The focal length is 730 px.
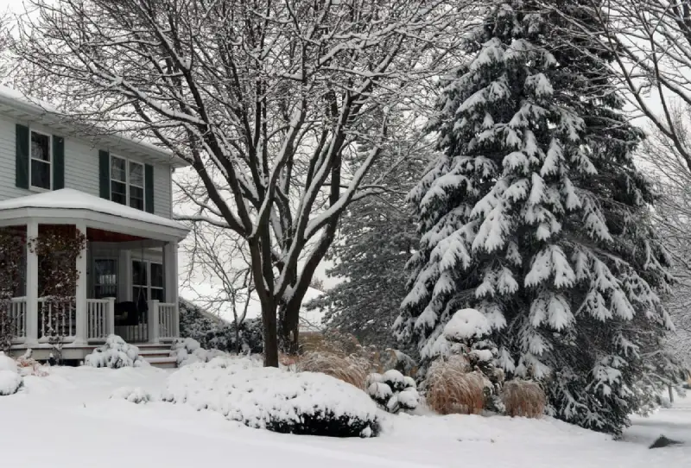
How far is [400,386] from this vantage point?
33.4 ft

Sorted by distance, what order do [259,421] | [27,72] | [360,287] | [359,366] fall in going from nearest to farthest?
[259,421] → [359,366] → [27,72] → [360,287]

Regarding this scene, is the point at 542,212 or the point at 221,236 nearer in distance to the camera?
the point at 542,212

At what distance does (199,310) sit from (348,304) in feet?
14.8

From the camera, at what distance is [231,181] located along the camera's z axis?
36.7 ft

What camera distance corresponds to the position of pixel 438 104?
46.4ft

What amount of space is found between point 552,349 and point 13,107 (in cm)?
1078

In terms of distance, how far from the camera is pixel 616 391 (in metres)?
11.8

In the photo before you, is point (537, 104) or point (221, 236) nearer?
point (537, 104)

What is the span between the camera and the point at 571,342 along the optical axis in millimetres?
12203

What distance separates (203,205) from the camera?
719 inches

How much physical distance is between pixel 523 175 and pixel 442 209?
68.4 inches

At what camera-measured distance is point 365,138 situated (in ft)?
41.4

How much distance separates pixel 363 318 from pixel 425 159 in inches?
218

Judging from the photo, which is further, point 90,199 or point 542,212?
point 90,199

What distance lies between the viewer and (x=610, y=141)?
13.0 m

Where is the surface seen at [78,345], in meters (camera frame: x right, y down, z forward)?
(-4.95, 2.07, 13.45)

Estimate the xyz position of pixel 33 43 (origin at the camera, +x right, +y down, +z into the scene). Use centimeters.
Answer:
(-477, -291, 1109)

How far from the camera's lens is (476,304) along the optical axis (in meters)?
12.6

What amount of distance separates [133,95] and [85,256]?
466 cm

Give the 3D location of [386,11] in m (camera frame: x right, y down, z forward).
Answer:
(0.65, -3.52, 11.49)

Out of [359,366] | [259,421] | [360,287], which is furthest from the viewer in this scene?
[360,287]

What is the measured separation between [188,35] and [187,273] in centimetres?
1189
